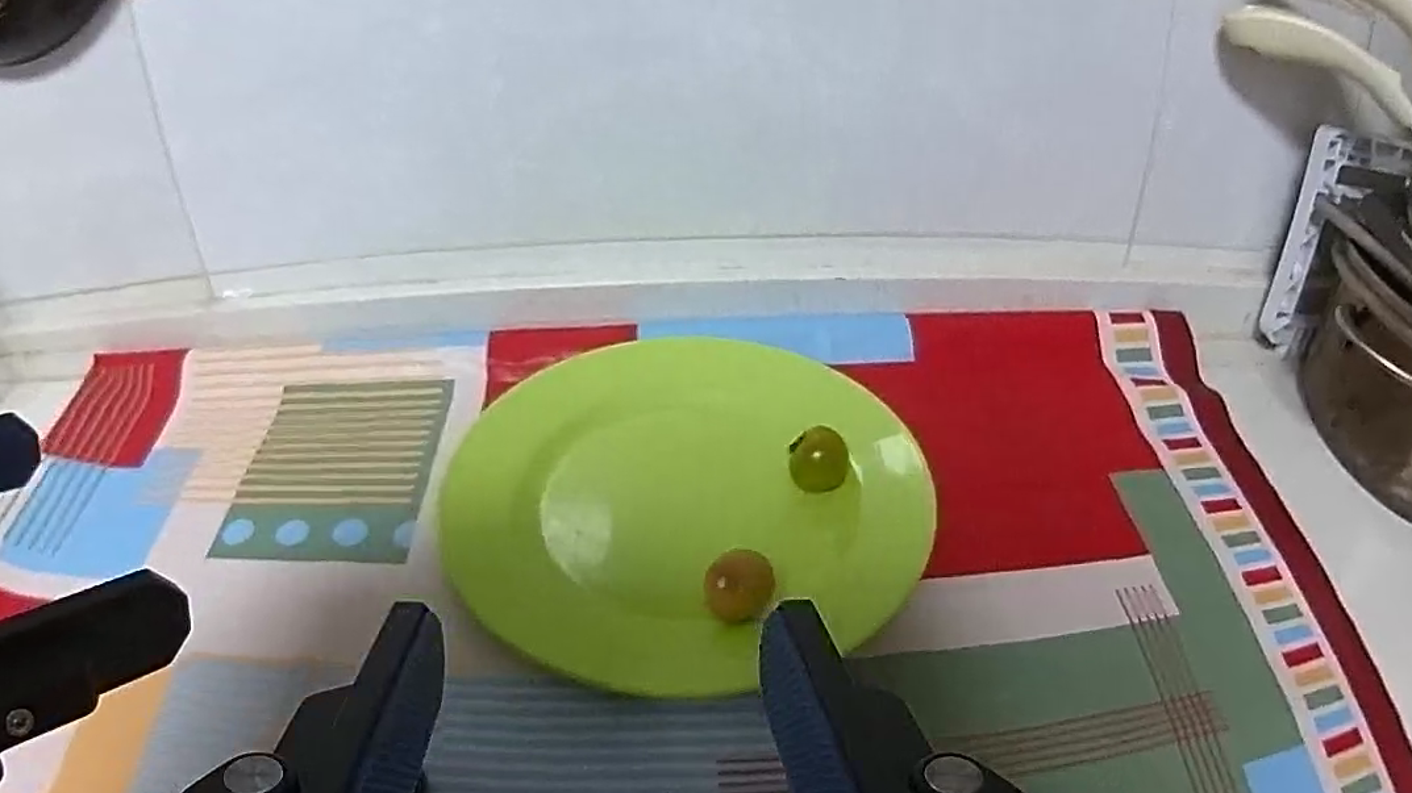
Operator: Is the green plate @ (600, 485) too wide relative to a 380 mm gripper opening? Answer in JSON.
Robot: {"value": false}
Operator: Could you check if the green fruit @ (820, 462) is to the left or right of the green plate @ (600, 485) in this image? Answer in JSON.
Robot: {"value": "right"}
